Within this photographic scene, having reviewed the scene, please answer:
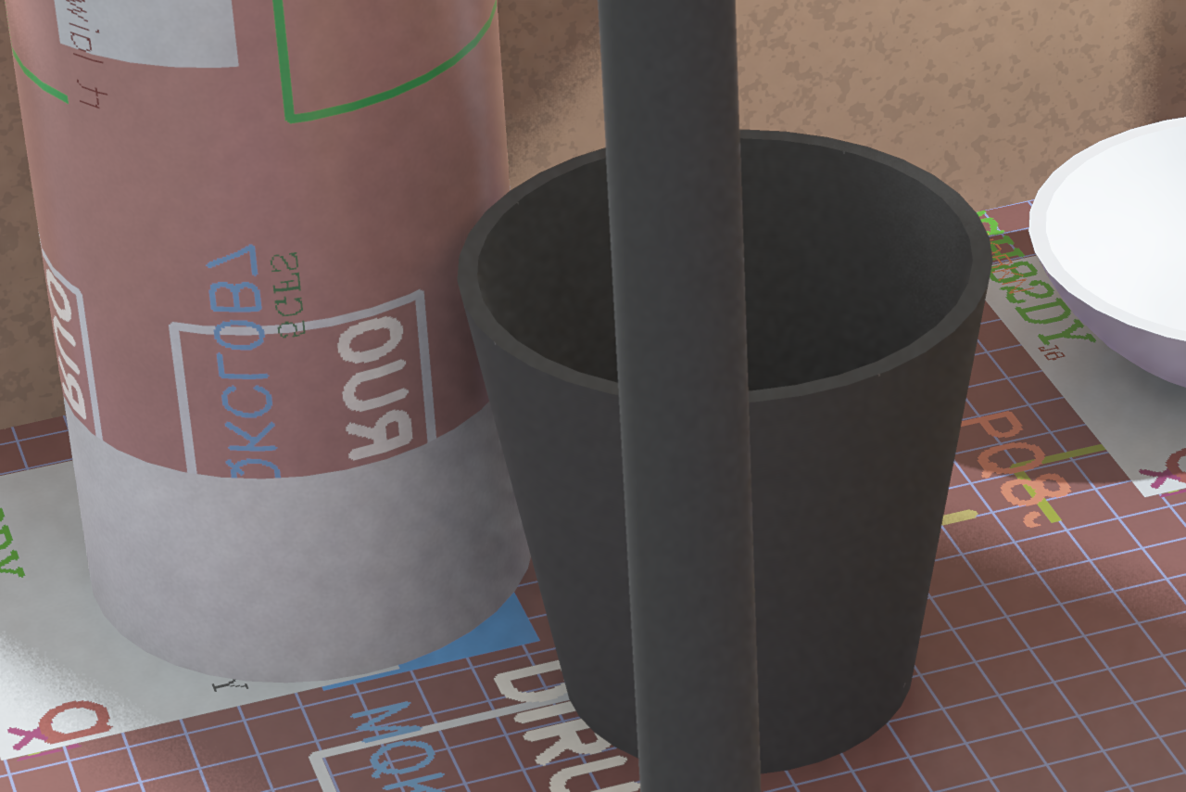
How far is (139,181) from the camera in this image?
1.885 ft

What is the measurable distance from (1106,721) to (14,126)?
0.701 feet

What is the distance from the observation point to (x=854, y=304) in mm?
612

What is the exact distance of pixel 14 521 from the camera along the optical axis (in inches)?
26.16

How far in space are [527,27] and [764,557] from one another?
154 millimetres

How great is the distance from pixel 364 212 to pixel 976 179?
19.0 cm

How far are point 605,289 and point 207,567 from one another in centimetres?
7.8

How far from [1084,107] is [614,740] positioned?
0.195 meters

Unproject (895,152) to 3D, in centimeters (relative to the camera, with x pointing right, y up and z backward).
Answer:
(5.7, 4.6, -72.5)

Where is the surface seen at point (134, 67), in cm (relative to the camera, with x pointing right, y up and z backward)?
(-6.8, 4.8, -56.3)

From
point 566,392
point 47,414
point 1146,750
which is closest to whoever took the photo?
point 566,392

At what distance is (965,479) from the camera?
661 millimetres

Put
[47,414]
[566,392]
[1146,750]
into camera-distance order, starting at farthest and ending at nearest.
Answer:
[47,414] → [1146,750] → [566,392]

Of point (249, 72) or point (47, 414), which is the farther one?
point (47, 414)

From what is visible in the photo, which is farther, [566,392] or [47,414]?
[47,414]

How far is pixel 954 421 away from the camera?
575 millimetres

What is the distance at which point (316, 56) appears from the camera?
0.562 metres

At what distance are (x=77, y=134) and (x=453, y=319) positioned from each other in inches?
2.61

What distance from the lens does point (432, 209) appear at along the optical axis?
0.587 m

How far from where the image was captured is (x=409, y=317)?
0.592 m

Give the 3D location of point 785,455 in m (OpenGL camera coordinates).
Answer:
(0.028, -0.009, -0.551)

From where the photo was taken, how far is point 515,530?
63.6cm

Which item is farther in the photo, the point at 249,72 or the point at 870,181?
the point at 870,181
